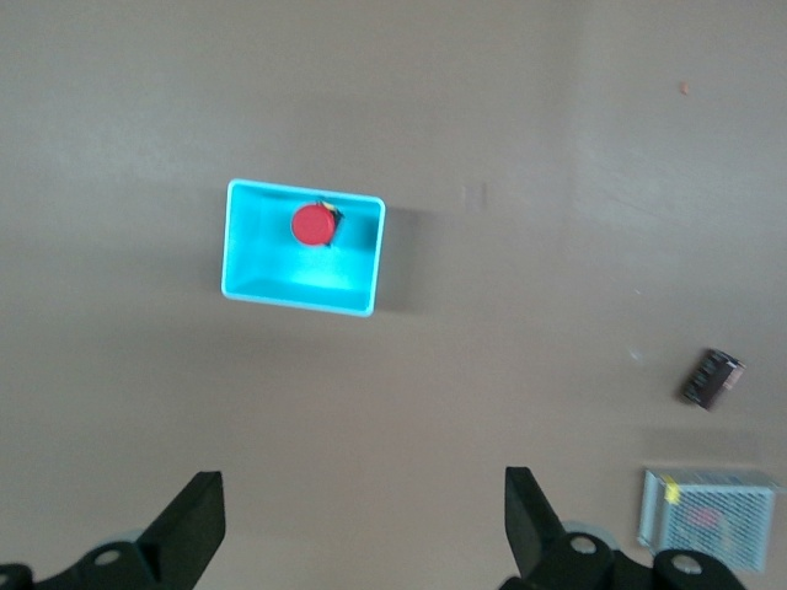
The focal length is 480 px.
**Question:** Teleop check — nudging the hand 65 centimeters forward, would it still be short of the red button? Write 1 for yes and 0 for no.
**Answer:** 0

**Question:** Side offset from my fingertips to the red button?
**Answer:** 6.5 centimeters left

**Question:** Vertical misalignment, gripper frame, to the red button: how much and which way?
**Answer:** 11.0 centimeters up

